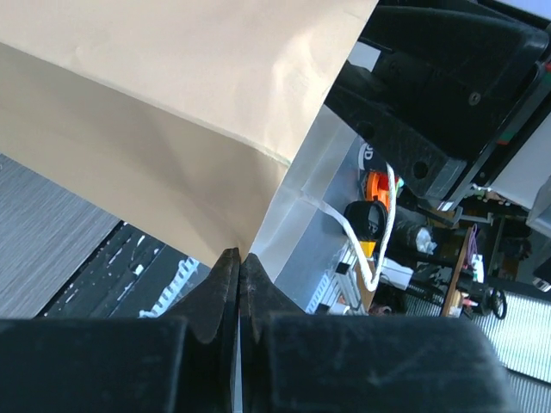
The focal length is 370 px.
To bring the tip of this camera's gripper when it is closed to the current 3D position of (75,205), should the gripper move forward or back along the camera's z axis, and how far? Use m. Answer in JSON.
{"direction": "forward", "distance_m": 0.185}

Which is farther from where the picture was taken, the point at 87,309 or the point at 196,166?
the point at 87,309

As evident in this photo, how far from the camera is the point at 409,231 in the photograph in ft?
10.619

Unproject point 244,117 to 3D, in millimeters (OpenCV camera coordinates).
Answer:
(-8, -24, 100)

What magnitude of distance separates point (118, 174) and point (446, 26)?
133 mm

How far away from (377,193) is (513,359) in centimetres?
300.1

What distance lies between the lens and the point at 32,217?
0.303 meters

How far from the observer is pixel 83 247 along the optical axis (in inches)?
13.65

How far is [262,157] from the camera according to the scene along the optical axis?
0.100 metres

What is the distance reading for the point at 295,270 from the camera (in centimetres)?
70.6

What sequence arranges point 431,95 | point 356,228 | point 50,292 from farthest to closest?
point 356,228 > point 50,292 > point 431,95

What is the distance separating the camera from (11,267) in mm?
295

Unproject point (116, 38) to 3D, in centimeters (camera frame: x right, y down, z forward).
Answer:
(-4.6, -4.9, 10.4)

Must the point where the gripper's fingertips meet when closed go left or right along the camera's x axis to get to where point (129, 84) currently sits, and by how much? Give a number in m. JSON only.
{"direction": "left", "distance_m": 0.025}

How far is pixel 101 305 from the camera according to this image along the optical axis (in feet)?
1.221

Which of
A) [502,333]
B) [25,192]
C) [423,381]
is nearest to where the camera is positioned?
[423,381]

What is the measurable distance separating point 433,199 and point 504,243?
155.48 inches

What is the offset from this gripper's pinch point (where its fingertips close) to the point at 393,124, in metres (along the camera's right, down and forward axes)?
(0.066, -0.055, 0.018)

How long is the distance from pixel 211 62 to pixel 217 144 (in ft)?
0.076

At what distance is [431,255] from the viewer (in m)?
3.238

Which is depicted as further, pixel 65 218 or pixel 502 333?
pixel 502 333

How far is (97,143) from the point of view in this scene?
4.85 inches

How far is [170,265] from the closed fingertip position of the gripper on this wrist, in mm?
319

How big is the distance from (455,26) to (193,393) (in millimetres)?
151

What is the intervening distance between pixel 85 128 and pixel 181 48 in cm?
4.5

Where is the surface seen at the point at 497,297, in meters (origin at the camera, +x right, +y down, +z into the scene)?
(1.856, 0.766, 3.269)

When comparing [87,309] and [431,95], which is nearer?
[431,95]
